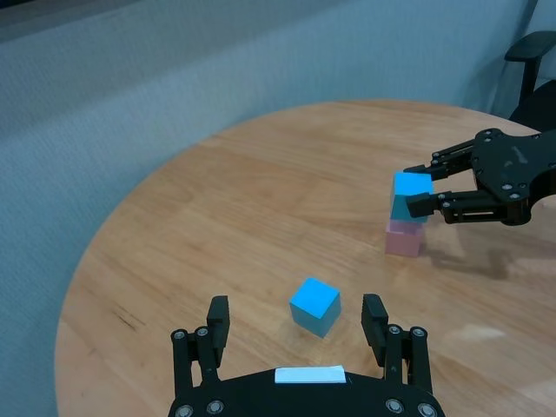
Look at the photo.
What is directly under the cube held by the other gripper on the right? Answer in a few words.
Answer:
a pink cube
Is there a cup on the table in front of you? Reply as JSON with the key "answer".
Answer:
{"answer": "no"}
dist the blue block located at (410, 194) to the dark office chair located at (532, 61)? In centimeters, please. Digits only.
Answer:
100.3
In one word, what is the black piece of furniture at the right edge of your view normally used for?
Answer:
sitting
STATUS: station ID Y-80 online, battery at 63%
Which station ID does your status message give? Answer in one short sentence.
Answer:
The station ID is Y-80.
